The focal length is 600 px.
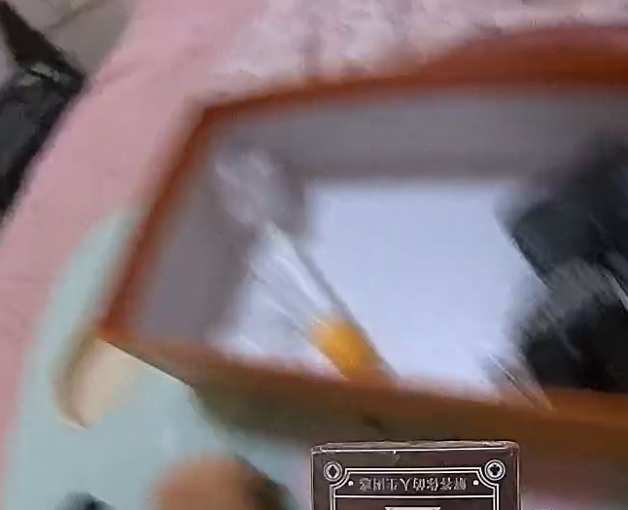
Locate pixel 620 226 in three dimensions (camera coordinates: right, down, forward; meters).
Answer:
(0.090, -0.011, 0.162)

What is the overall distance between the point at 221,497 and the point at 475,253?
0.469 feet

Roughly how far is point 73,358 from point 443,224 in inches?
9.65

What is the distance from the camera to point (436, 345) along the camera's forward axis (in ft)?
0.757

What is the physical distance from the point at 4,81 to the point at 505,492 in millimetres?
1832

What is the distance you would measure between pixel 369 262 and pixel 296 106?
0.258 feet

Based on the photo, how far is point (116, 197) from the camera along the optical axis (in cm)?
85.7

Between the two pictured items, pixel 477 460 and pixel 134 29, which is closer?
pixel 477 460

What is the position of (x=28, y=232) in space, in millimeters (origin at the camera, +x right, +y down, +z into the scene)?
(-509, -60, 985)

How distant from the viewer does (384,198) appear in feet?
0.928

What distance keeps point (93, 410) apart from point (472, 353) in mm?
225

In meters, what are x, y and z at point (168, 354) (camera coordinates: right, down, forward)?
(-0.055, 0.035, 0.219)

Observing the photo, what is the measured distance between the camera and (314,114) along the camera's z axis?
26.6 centimetres

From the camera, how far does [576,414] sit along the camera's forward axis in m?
0.132

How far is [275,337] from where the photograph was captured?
27.2 cm

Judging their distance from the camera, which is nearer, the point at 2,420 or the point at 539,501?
the point at 539,501

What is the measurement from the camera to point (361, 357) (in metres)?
0.235

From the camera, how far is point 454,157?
0.261 metres

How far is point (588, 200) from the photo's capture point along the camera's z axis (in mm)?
192

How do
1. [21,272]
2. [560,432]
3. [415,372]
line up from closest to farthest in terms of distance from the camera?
[560,432] < [415,372] < [21,272]

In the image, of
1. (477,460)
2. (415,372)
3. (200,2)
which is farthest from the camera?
(200,2)

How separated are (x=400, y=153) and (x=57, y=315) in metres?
0.258

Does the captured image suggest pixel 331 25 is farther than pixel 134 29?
No
